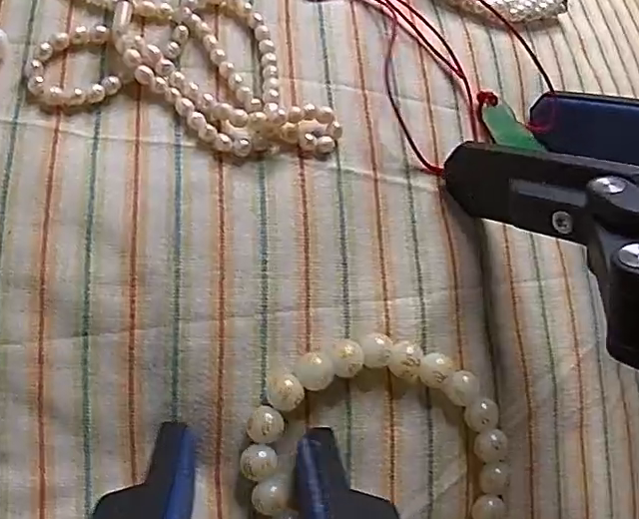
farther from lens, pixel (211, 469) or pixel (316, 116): pixel (316, 116)
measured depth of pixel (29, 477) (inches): 4.0
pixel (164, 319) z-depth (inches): 4.7
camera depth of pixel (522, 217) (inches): 5.1
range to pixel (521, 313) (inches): 5.9
